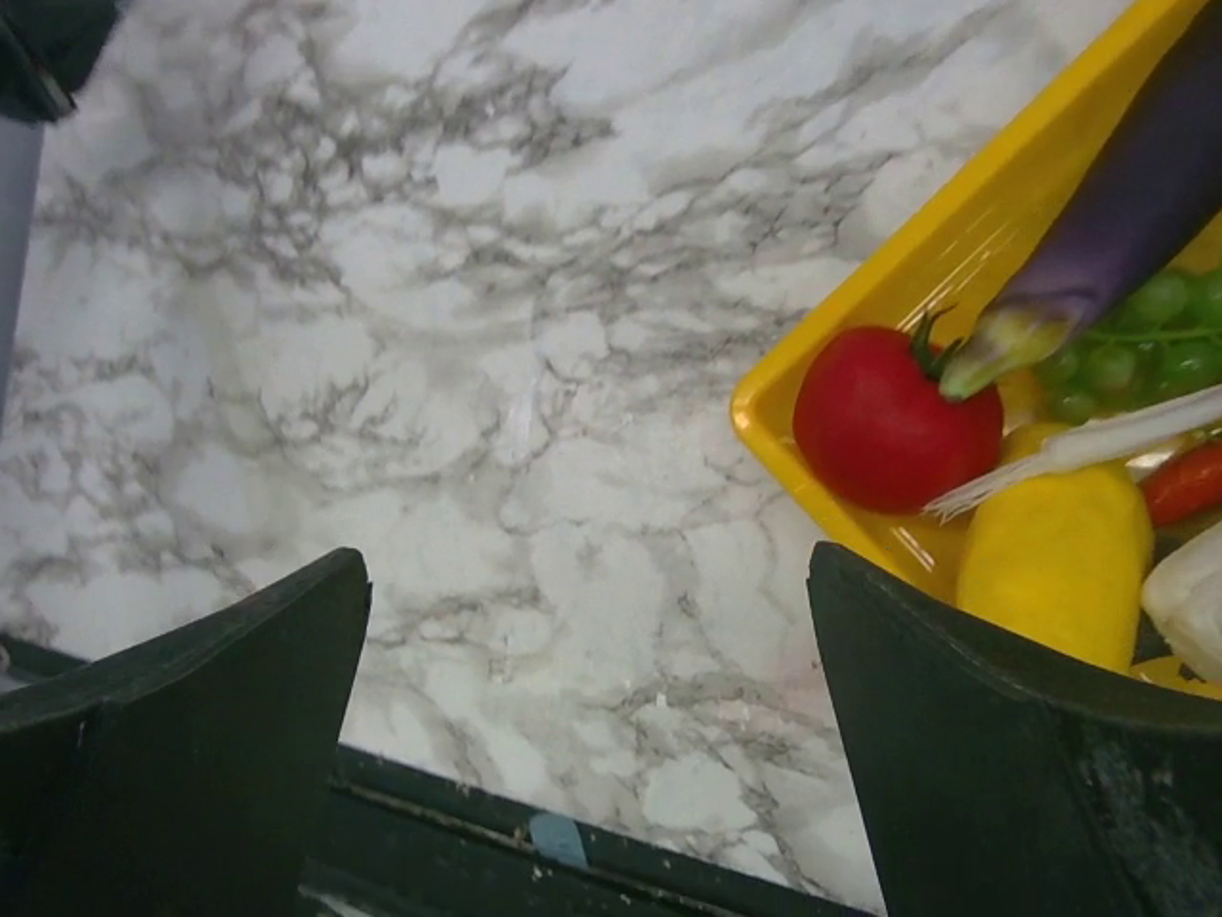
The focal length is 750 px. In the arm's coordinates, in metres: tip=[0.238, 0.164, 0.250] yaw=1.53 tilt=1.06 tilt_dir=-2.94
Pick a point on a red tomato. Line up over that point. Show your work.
Red tomato: pixel (881, 438)
Where the gripper would land: (800, 559)
Error right in the picture: about 0.046 m
Error up in the picture: about 0.044 m
Picture right, in the arm's axes = (cos(yaw), sin(yaw)) = (cos(1.53), sin(1.53)) = (0.041, 0.999)
Picture up, in the arm's axes = (-sin(yaw), cos(yaw)) = (-0.999, 0.041)
Move = error right * picture right + error up * picture up = 0.046 * (0.041, 0.999) + 0.044 * (-0.999, 0.041) = (-0.042, 0.048) m
Goal = tip + move = (0.238, 0.164) + (-0.042, 0.048) = (0.196, 0.212) m
Length of the move = sqrt((-0.042)^2 + 0.048^2) = 0.064 m
Lined up already (within 0.02 m)? 0.064 >= 0.02, so no
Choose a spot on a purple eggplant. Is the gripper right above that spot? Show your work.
Purple eggplant: pixel (1148, 195)
Where the gripper would land: (800, 559)
Error right in the picture: about 0.139 m
Error up in the picture: about 0.123 m
Picture right, in the arm's axes = (cos(yaw), sin(yaw)) = (cos(1.53), sin(1.53)) = (0.041, 0.999)
Picture up, in the arm's axes = (-sin(yaw), cos(yaw)) = (-0.999, 0.041)
Move = error right * picture right + error up * picture up = 0.139 * (0.041, 0.999) + 0.123 * (-0.999, 0.041) = (-0.117, 0.144) m
Goal = tip + move = (0.238, 0.164) + (-0.117, 0.144) = (0.121, 0.308) m
Length of the move = sqrt((-0.117)^2 + 0.144^2) = 0.186 m
Lined up (within 0.02 m)? 0.186 >= 0.02, so no
